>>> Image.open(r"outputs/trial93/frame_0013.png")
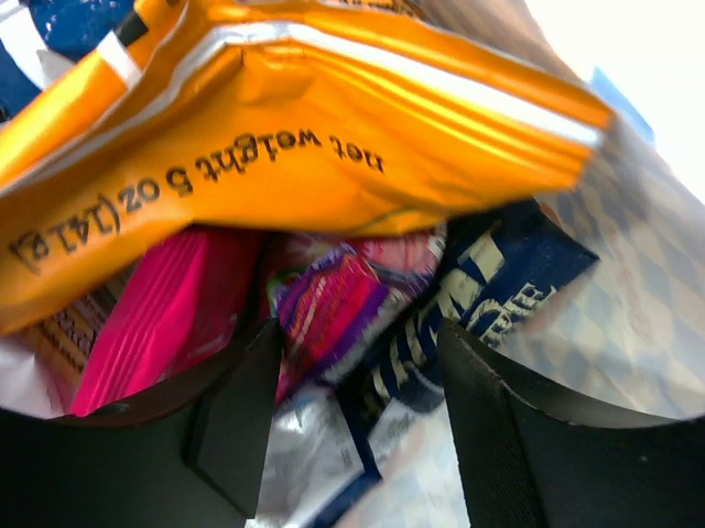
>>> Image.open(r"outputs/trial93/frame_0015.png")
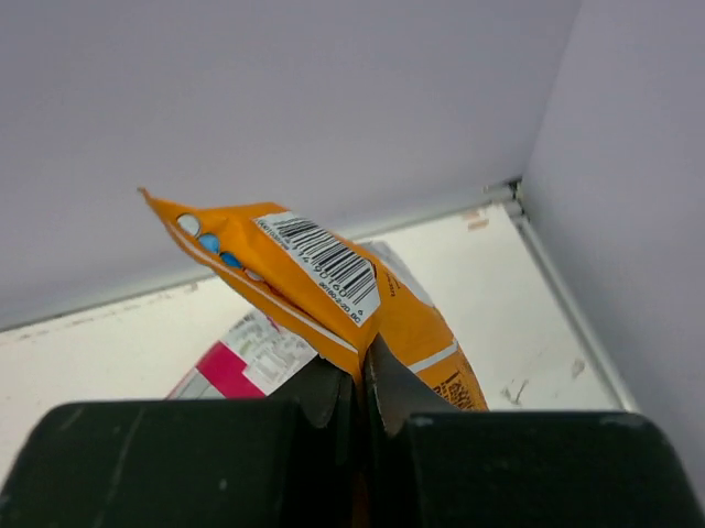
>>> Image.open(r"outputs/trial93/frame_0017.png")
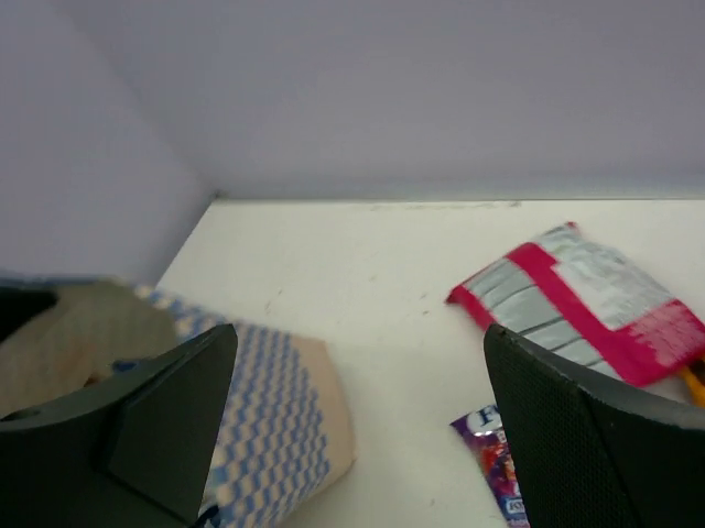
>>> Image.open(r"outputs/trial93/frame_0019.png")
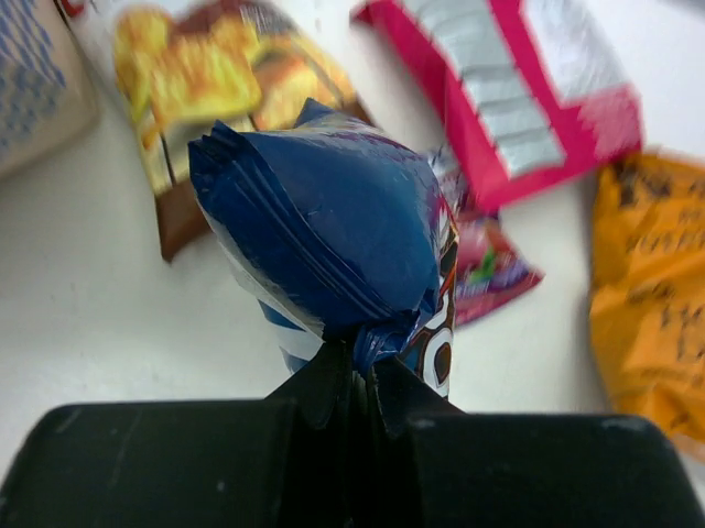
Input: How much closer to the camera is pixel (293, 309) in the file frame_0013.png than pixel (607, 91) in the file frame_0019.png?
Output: 21.8 cm
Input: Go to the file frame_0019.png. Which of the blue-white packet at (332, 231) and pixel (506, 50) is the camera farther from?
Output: Pixel (506, 50)
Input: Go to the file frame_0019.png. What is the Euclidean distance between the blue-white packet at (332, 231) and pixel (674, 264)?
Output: 34.5 cm
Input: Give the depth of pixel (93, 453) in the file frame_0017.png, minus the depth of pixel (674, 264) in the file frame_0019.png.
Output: -27.0 cm
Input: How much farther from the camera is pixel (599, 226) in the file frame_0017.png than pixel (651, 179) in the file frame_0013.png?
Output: 41.3 cm
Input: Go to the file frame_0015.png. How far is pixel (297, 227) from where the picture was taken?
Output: 11.9 cm
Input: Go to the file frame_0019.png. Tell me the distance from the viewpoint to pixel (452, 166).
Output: 33.4 cm
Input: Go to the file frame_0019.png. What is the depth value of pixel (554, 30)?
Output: 34.9 cm
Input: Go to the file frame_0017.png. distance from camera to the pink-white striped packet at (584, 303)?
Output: 43.9 cm
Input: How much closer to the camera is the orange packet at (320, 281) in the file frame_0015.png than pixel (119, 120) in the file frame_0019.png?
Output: 25.2 cm
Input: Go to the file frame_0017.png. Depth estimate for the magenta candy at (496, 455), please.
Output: 41.4 cm
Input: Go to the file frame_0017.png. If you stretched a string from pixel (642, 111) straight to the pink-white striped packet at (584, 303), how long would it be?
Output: 26.0 cm
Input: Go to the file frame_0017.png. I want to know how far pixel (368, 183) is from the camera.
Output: 78.9 cm
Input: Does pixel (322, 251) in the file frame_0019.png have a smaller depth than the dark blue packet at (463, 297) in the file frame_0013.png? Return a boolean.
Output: True
